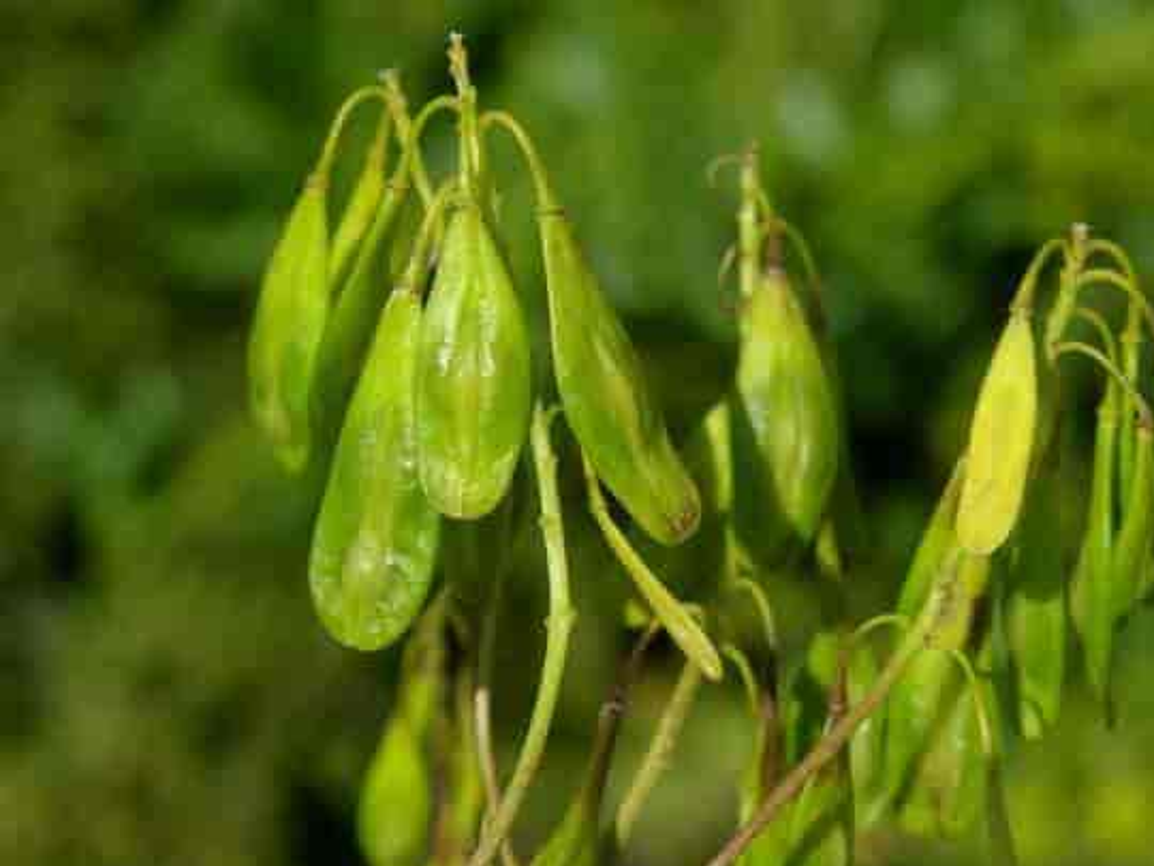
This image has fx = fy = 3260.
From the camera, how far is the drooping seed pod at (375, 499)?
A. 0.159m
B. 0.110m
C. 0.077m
A
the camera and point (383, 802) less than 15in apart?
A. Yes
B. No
A
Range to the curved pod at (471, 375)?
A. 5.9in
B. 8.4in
A
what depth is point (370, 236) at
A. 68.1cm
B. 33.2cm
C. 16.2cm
C
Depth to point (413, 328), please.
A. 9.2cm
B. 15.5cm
B
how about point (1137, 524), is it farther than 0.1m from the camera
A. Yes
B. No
A
